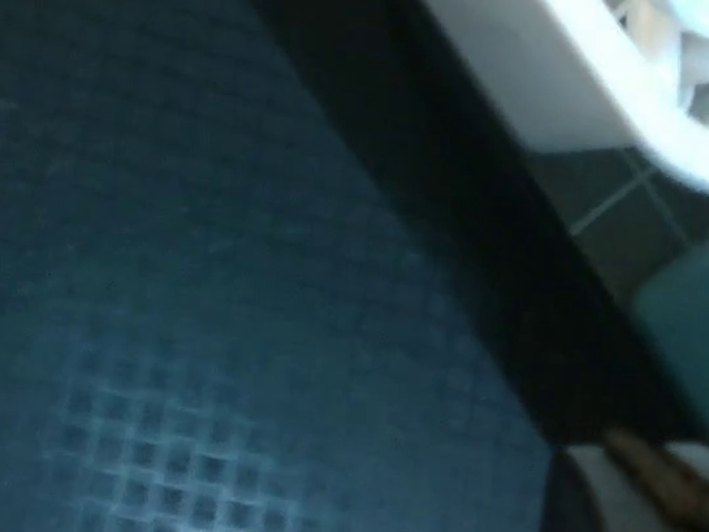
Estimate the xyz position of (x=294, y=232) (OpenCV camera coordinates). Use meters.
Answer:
(-0.018, -0.010, 0.361)

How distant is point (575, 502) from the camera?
0.103 meters

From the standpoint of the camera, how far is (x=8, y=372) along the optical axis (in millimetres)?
317

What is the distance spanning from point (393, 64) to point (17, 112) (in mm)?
125

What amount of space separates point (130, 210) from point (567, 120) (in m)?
0.132

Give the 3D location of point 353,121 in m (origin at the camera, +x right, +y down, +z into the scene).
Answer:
(0.000, -0.046, 0.377)

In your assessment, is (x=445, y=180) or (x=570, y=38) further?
(x=445, y=180)

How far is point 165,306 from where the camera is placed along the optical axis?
1.114 feet

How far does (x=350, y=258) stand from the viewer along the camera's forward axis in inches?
14.48

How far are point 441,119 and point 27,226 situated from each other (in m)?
0.141

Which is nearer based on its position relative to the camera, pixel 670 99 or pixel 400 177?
pixel 670 99

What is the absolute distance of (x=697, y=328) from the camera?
0.353m

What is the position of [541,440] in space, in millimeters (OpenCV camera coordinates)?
(58, 54, 382)

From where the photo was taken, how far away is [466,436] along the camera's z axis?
372mm

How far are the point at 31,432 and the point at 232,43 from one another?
13.5cm

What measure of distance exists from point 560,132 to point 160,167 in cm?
12.2

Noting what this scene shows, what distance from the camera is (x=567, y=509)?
0.339 ft

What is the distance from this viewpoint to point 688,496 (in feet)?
0.341

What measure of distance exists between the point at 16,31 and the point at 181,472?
137 millimetres

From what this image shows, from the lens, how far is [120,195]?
1.116 feet
